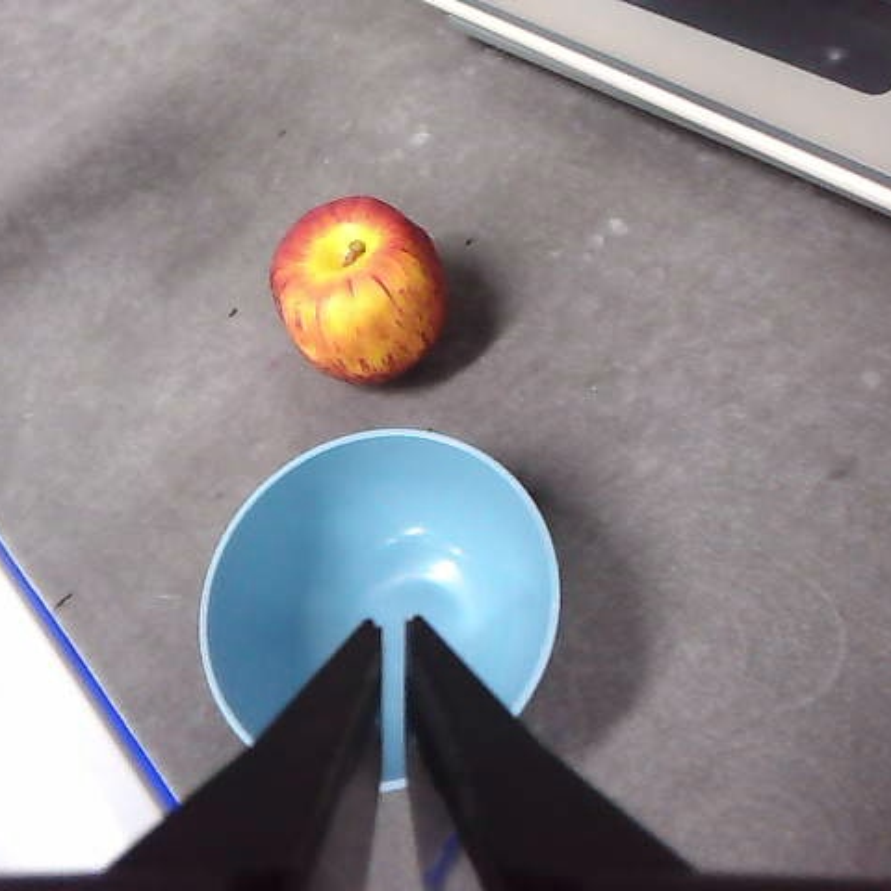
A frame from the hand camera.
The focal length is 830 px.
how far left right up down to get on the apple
left 1.3 centimeters / up 1.7 centimeters
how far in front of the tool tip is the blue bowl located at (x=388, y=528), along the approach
19.1 centimeters
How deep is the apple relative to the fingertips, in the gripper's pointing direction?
23.1 centimeters
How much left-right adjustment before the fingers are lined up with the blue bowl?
left 0.1 centimeters
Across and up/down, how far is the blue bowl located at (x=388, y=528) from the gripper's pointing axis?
left 0.1 centimeters / down 7.9 centimeters
